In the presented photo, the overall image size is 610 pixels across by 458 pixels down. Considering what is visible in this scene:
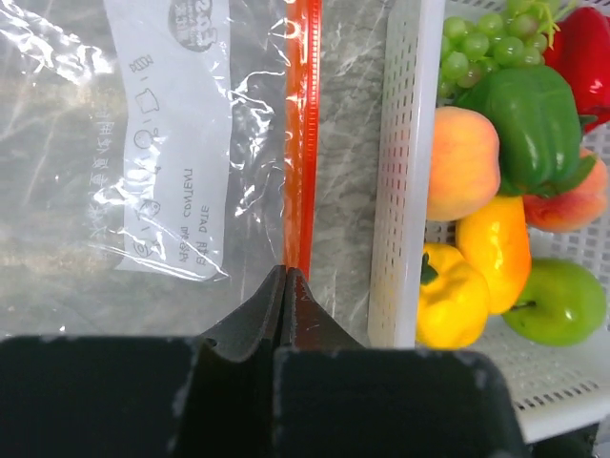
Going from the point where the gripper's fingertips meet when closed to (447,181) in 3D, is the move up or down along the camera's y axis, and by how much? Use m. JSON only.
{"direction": "up", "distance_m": 0.049}

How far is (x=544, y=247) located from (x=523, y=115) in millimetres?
182

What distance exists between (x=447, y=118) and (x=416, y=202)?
3.11 inches

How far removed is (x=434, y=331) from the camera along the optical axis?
10.33 inches

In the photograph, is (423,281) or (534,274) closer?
(423,281)

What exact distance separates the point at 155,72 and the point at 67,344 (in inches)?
9.71

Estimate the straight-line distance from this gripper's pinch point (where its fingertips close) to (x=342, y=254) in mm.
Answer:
165

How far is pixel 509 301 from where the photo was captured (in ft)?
0.983

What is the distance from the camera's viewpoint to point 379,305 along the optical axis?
0.285 metres

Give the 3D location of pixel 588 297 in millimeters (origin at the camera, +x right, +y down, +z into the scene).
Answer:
(235, 54, 304)

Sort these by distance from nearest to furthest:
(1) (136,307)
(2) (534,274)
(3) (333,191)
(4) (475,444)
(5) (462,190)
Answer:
(4) (475,444) → (5) (462,190) → (1) (136,307) → (3) (333,191) → (2) (534,274)

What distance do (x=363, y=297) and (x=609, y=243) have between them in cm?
22.4

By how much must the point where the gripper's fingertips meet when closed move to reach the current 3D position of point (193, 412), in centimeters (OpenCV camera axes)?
(-0.5, 0.0, -11.2)

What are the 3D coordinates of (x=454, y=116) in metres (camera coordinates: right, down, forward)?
(0.098, -0.075, 0.242)

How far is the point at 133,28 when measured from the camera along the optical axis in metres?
0.231

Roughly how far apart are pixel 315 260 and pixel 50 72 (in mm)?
217

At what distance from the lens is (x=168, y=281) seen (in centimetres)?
26.7

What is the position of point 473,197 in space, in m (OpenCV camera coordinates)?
(0.111, -0.022, 0.244)

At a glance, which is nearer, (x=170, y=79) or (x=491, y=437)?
(x=491, y=437)

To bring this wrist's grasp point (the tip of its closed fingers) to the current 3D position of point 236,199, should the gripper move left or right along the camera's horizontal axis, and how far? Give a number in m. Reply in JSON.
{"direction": "left", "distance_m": 0.043}

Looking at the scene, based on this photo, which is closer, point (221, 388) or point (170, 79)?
point (221, 388)

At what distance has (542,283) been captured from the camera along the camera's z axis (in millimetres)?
311

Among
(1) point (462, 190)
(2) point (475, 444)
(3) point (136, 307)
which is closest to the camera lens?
(2) point (475, 444)

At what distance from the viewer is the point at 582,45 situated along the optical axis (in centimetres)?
27.6

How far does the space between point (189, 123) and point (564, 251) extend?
35.8 centimetres

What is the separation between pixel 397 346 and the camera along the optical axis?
214 millimetres

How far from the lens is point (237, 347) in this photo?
2.83 inches
